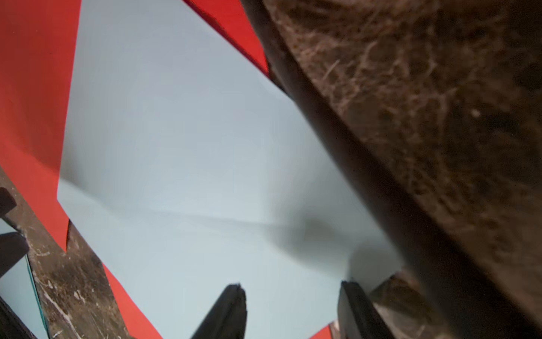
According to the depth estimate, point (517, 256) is 6.9 cm from the camera.
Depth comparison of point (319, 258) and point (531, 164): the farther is point (319, 258).
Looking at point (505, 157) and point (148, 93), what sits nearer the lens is point (505, 157).
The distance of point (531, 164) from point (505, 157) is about 0.6 cm.
